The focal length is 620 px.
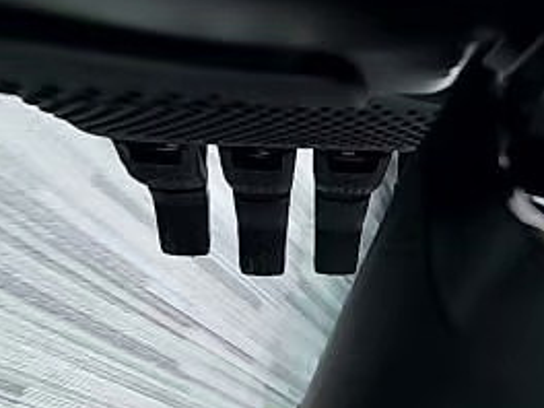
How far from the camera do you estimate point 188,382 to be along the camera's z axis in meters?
1.08

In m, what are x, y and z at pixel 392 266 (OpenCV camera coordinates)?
(0.012, 0.006, 0.062)

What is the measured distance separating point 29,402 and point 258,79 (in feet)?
2.79

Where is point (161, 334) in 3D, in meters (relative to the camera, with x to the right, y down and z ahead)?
(-0.181, 0.218, 1.034)

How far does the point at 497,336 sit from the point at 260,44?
3.6 centimetres

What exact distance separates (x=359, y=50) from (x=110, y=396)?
94.9 centimetres

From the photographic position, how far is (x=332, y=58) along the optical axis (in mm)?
64

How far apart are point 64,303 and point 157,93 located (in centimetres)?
85.2

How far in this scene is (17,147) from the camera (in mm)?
826

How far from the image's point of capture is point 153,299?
1.02 m

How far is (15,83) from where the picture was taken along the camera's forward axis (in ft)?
0.25

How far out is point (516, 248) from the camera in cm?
5.4

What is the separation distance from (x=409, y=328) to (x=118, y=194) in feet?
3.09

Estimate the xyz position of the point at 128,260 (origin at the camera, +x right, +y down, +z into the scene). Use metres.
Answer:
(-0.218, 0.089, 0.978)

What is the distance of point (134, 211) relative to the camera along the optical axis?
999 millimetres

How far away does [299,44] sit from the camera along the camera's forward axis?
62mm

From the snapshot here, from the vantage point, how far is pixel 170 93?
76mm
